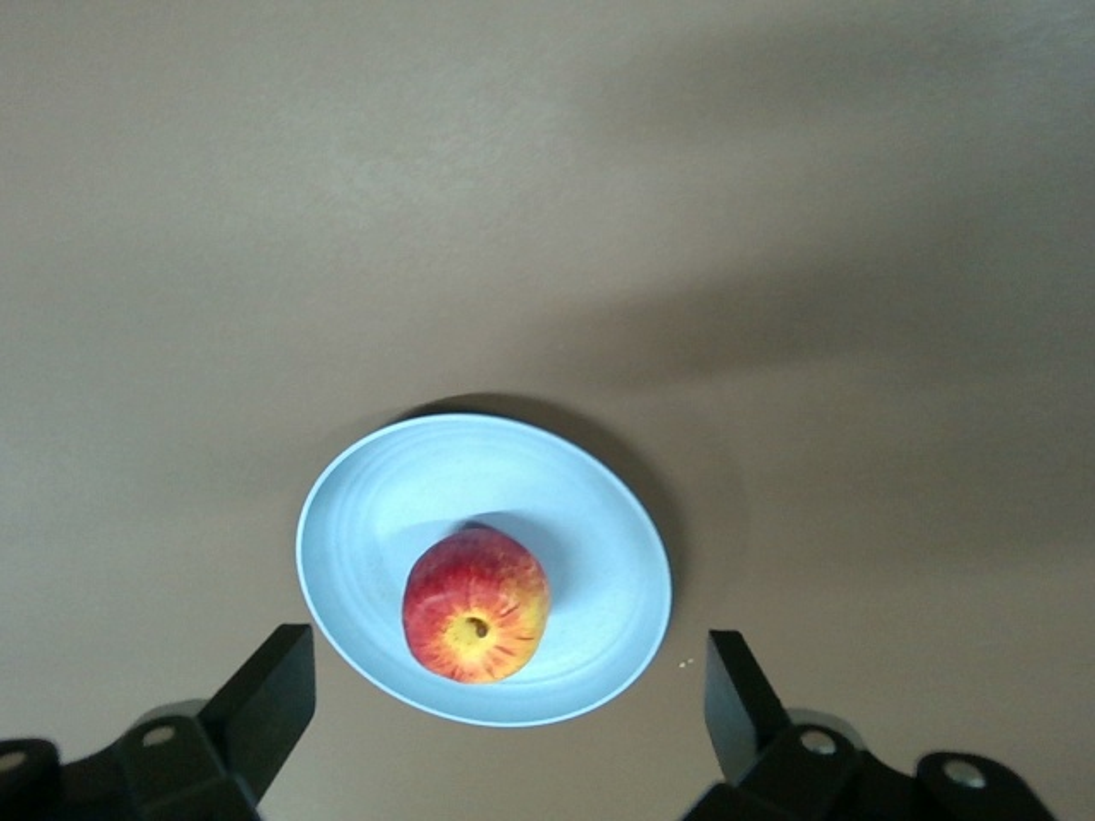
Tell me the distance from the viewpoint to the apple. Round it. Around 30 centimetres.
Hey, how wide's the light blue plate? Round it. Around 19 centimetres.
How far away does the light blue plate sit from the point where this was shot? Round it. Around 35 centimetres.
